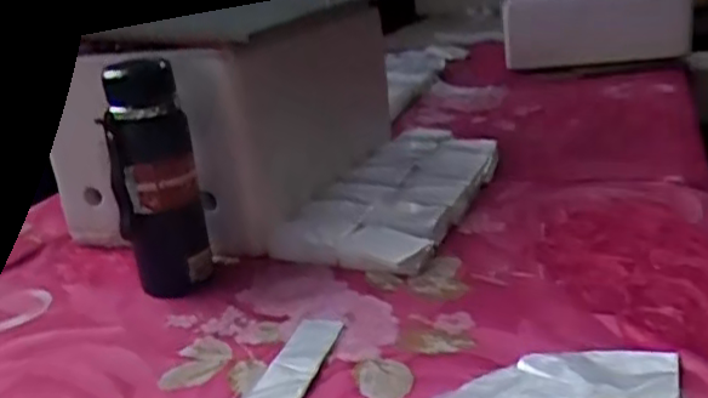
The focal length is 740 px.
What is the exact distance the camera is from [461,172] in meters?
0.86

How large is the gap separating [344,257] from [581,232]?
24.7 centimetres

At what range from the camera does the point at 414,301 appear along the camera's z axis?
2.252 feet

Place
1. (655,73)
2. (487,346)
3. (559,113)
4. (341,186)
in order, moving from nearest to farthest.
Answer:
1. (487,346)
2. (341,186)
3. (559,113)
4. (655,73)

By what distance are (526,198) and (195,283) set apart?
0.38m

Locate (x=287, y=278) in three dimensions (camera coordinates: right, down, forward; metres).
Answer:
(-0.067, 0.081, 0.752)

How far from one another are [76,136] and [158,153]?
0.470ft

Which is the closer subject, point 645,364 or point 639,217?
point 645,364

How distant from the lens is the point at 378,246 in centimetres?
74.9

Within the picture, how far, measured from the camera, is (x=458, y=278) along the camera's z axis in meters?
0.71

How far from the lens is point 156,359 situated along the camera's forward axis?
25.15 inches

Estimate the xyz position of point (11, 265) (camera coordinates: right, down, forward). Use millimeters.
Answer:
(-401, 77, 866)

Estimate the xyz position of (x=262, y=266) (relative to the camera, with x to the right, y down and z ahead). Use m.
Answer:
(-0.097, 0.071, 0.783)

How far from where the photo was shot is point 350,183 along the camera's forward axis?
89.4cm

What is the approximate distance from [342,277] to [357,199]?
0.14m

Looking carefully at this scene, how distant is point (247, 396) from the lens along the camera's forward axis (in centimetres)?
56.8

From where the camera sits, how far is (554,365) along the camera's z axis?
563 millimetres

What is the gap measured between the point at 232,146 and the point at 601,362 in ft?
1.41

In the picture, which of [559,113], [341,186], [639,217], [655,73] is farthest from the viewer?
[655,73]

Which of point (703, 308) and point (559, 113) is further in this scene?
point (559, 113)

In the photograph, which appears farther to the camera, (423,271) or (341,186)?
(341,186)

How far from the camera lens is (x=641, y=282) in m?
0.68

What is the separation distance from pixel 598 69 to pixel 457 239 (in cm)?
61.9
